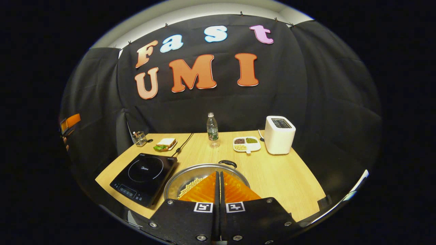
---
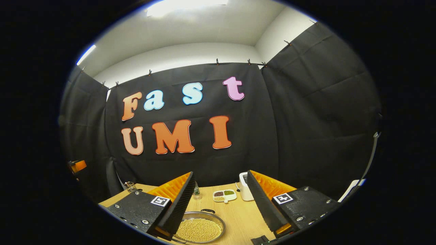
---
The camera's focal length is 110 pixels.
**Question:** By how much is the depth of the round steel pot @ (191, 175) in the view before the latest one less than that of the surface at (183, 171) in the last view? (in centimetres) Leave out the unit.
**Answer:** 47.5

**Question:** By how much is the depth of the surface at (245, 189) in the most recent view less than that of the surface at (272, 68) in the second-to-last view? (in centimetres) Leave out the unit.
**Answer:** 18.3

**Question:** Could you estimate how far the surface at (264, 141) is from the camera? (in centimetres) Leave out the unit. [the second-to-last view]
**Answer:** 60.1

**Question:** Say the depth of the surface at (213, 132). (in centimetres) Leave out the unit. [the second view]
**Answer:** 91.0

